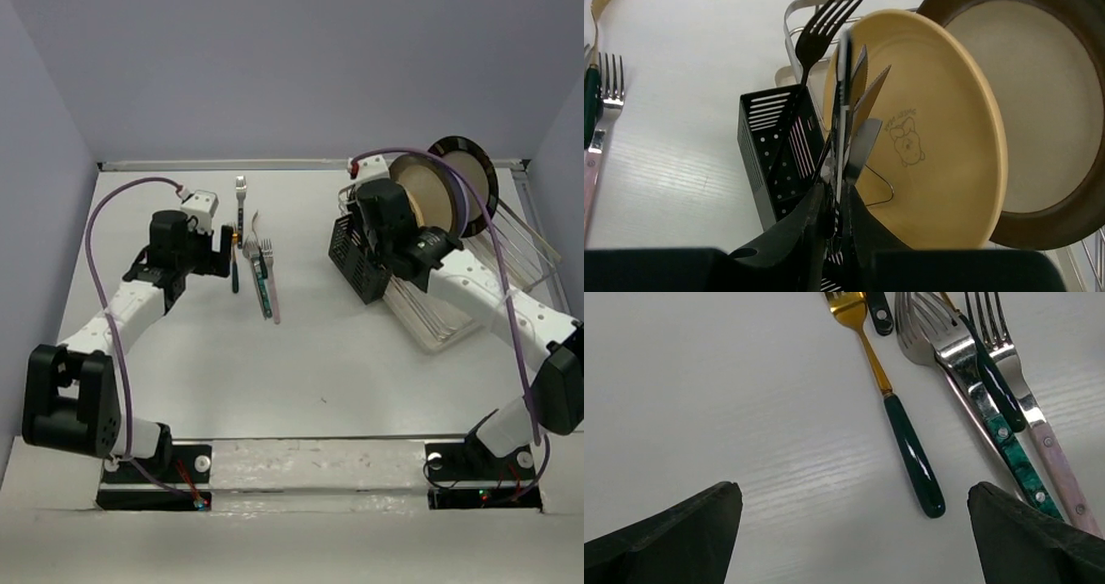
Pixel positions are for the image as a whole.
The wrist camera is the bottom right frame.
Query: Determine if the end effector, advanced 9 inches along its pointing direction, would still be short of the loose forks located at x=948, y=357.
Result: nope
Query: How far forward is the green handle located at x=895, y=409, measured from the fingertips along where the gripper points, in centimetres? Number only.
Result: 9.9
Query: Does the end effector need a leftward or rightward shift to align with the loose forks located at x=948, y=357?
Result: right
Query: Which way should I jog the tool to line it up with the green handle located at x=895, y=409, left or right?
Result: right
